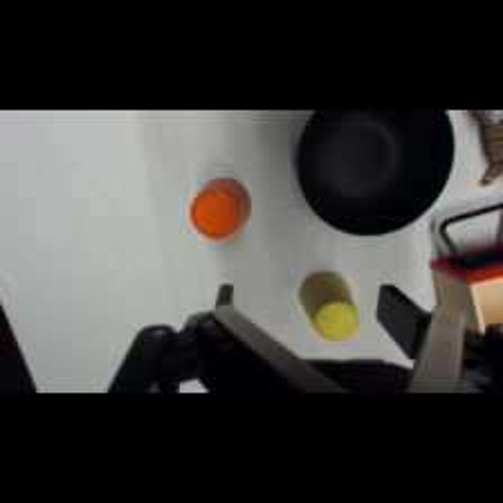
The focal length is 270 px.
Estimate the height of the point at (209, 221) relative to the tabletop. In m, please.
The point at (209, 221) is 0.083 m above the tabletop.
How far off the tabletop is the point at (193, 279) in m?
Measured up from the tabletop, the point at (193, 279) is at 0.000 m.
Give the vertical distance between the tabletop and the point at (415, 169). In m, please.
Measured up from the tabletop, the point at (415, 169) is at 0.024 m.
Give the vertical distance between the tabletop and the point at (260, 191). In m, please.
Relative to the tabletop, the height of the point at (260, 191) is 0.000 m.
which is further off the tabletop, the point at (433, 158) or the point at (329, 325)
The one that's higher is the point at (329, 325).
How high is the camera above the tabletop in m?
The lens's height over the tabletop is 0.397 m.
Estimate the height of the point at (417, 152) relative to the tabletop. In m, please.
The point at (417, 152) is 0.022 m above the tabletop.
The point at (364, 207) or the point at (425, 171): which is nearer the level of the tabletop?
Of the point at (364, 207) and the point at (425, 171), the point at (364, 207) is lower.
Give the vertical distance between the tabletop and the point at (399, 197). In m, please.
Measured up from the tabletop, the point at (399, 197) is at 0.026 m.
